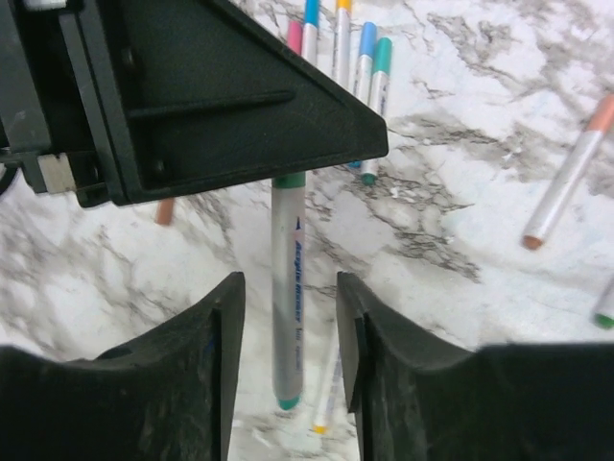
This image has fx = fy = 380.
What is the Euclidean distance from the gripper fingertips to the white-barrelled pen near (287, 288)?
0.4 inches.

